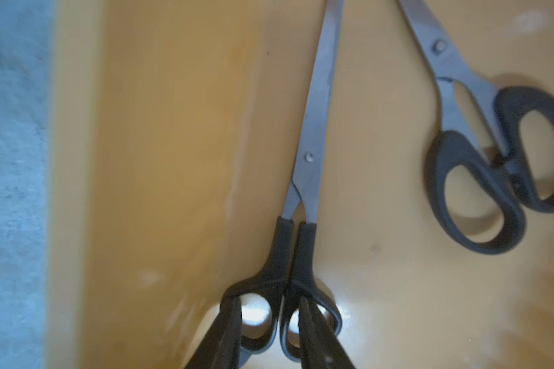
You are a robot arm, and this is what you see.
left or right of the jaws: the large scissors at (506,103) Right
Is the large scissors at (506,103) higher or lower than the gripper's aim point in the wrist camera, and by what distance? 7.5 centimetres up
how far forward along the approach axis is the large scissors at (506,103) relative to the finger tips ~2.0 centimetres
